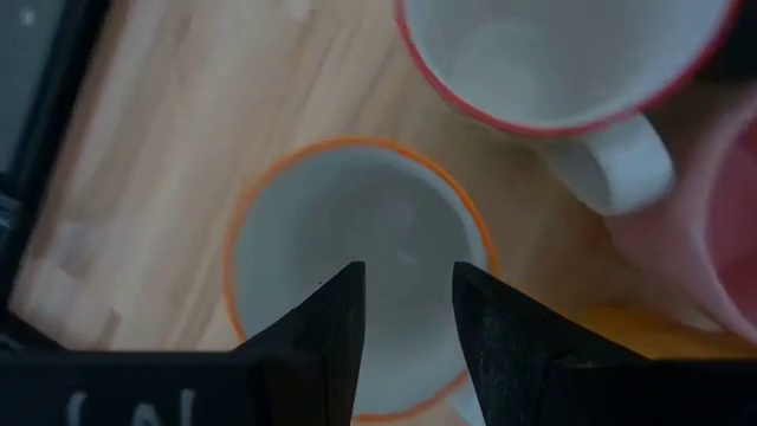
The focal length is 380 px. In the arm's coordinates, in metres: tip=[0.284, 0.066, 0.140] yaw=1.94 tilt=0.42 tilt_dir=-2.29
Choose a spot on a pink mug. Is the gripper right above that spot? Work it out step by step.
Pink mug: pixel (687, 238)
Where the gripper would land: (443, 250)
Gap right in the image ≈ 0.076 m
Gap up in the image ≈ 0.013 m
Image right, in the arm's axes = (cos(yaw), sin(yaw)) = (cos(1.94), sin(1.94)) = (-0.361, 0.933)
Image up, in the arm's axes = (-sin(yaw), cos(yaw)) = (-0.933, -0.361)
Move = gap right × image right + gap up × image up = 0.076 × (-0.361, 0.933) + 0.013 × (-0.933, -0.361) = (-0.040, 0.066) m
New position = tip + move = (0.284, 0.066) + (-0.040, 0.066) = (0.244, 0.132) m
Length of the move = √((-0.040)² + 0.066²) = 0.077 m
Lined up (within 0.02 m)? 0.077 ≥ 0.02, so no
